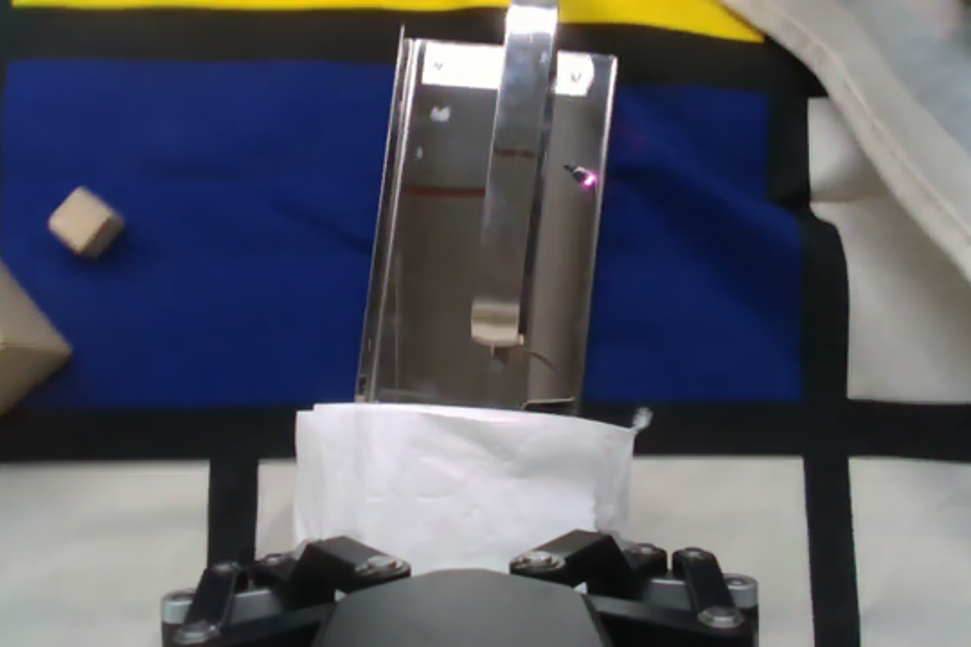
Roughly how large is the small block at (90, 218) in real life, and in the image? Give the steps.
Physical size ≈ 2.4 cm
Edges: (65, 244), (105, 204)
Size in pixels = √((105 - 65)² + (244 - 204)²) = 57 px
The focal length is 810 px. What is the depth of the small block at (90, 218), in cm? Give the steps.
Distance = focal length × physical size / size in pixels = 810 × 2.4 / 57 = 34.1 cm
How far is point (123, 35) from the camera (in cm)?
38.3
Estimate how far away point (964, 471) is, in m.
0.365
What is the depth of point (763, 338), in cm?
37.2
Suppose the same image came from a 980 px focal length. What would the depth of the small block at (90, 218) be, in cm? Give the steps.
Distance = focal length × physical size / size in pixels = 980 × 2.4 / 57 = 41.3 cm
